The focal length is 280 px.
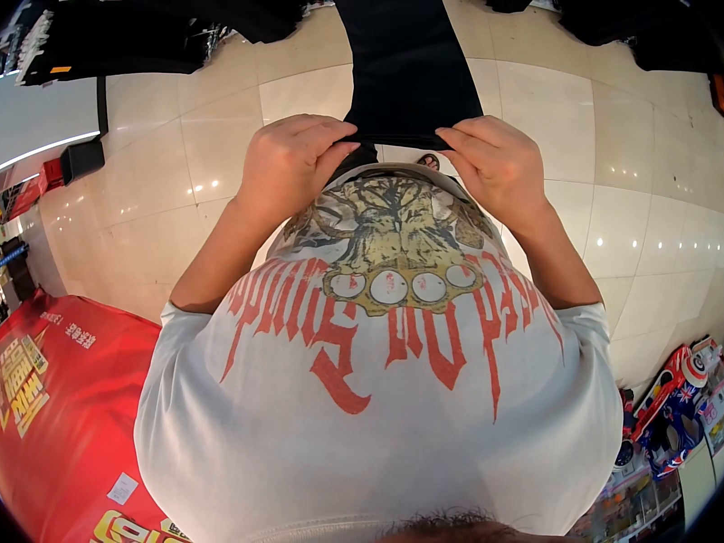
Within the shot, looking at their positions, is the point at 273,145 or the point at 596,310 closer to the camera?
the point at 273,145

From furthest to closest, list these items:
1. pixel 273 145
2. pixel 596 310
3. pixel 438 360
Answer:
pixel 596 310 > pixel 273 145 > pixel 438 360

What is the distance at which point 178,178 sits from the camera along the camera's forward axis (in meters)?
1.50

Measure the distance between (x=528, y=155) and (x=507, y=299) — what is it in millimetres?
127

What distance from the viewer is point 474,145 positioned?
0.21 metres

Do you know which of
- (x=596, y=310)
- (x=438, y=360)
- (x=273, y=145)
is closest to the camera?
(x=438, y=360)

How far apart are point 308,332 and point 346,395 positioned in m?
0.05

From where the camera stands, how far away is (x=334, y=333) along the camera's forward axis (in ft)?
0.54

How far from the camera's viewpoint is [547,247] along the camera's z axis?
243 millimetres

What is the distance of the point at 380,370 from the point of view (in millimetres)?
147

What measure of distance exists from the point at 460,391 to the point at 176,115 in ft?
6.86

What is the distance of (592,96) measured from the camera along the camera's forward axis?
0.84 meters

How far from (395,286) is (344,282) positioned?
39mm

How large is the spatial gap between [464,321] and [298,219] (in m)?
0.23

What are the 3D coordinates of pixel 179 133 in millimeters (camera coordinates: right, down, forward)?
(-1213, -911, 1374)

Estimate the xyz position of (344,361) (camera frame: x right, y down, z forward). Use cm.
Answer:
(-1.0, 5.1, 15.1)

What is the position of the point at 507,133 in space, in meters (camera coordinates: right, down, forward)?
(0.134, -0.124, 0.203)

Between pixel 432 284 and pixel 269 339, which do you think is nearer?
pixel 269 339

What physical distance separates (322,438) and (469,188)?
0.25 metres

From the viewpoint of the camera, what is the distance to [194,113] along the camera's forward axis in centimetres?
131.8

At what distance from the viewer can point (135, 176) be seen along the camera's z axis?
1.56 meters

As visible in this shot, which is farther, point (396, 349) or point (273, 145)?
point (273, 145)

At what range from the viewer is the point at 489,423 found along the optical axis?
12.2 centimetres
